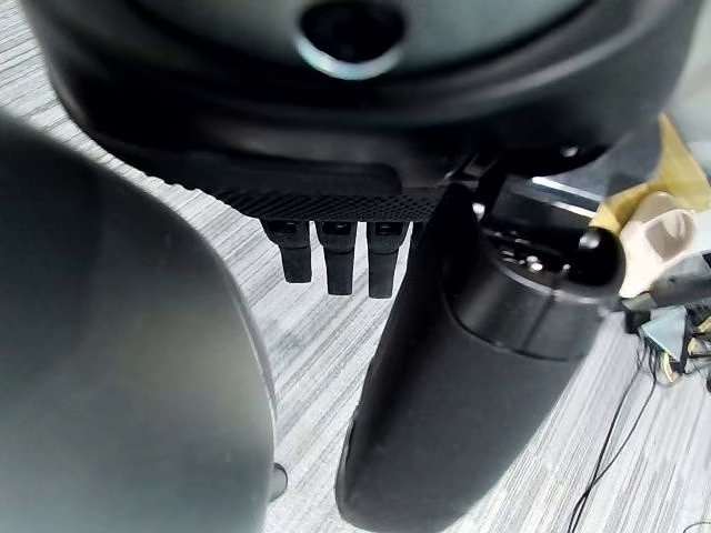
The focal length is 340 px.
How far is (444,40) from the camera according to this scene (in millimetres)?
42

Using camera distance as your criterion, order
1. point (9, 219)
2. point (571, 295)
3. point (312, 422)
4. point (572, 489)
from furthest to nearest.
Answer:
point (572, 489)
point (312, 422)
point (9, 219)
point (571, 295)

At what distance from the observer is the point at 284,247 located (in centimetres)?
13.5

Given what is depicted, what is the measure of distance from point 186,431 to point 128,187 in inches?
3.13

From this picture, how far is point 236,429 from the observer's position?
0.111 metres

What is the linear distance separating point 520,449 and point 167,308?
0.111m

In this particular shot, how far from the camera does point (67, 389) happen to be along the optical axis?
87 mm

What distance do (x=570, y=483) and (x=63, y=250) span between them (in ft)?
3.408

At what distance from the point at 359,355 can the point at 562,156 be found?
2.052 feet

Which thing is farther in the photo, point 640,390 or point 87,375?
point 640,390

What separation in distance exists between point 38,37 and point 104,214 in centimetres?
6.7

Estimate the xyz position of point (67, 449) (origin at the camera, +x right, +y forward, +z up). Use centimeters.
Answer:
(-6.7, 7.3, -3.7)

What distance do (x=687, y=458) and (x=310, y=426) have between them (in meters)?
1.131

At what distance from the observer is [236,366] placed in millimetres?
132

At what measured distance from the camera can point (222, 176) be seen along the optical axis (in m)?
0.062

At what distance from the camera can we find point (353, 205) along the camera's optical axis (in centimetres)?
8.7

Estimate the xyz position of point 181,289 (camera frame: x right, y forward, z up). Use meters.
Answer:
(-0.067, 0.119, -0.004)

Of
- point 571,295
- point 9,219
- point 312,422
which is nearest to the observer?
point 571,295

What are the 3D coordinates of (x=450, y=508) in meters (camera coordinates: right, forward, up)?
(0.017, 0.071, -0.048)

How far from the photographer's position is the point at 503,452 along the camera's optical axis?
0.062 m

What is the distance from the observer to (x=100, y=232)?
0.101 metres

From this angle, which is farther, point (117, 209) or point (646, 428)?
point (646, 428)

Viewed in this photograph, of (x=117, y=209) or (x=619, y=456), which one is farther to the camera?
(x=619, y=456)
